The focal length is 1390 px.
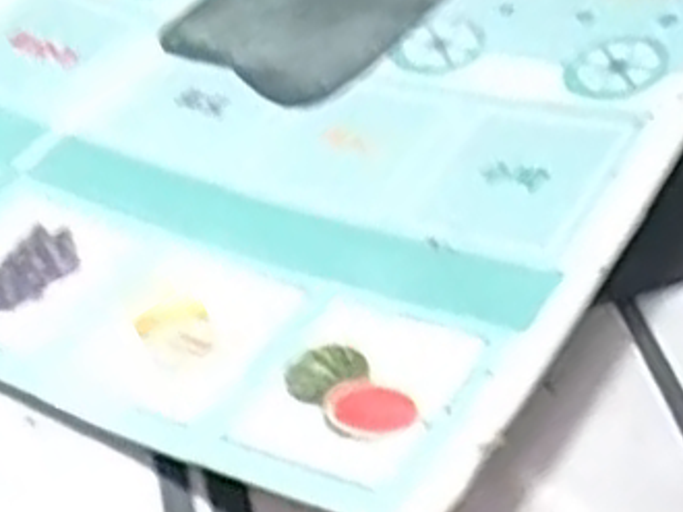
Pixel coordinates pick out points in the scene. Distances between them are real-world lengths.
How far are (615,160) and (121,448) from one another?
204 mm

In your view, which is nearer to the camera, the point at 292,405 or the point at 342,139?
the point at 292,405

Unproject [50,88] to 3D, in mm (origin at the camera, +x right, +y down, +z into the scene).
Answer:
(-125, -72, 596)

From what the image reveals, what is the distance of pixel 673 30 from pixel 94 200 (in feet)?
0.777

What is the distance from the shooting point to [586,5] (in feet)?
1.921

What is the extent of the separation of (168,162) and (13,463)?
5.88 inches

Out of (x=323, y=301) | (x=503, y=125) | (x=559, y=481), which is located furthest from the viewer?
(x=503, y=125)

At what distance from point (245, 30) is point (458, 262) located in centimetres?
18.5

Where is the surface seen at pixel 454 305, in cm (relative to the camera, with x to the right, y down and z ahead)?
(3.8, 1.7, 46.7)

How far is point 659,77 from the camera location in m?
0.535

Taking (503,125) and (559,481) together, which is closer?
(559,481)

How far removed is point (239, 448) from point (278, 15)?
0.820ft

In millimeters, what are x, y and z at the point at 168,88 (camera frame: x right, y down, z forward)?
(-73, -71, 592)

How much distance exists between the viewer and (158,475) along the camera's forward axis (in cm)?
44.4

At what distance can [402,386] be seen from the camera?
1.455 ft

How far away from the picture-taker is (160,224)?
0.525 metres

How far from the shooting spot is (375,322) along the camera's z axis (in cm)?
46.6

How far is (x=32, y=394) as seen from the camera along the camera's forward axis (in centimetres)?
47.2

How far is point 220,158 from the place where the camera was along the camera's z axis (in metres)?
0.550

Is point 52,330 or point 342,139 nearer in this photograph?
point 52,330

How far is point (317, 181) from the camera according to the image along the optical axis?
1.751 ft

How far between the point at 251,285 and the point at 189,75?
14.1cm

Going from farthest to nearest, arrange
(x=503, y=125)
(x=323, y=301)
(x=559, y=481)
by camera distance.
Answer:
(x=503, y=125) > (x=323, y=301) > (x=559, y=481)
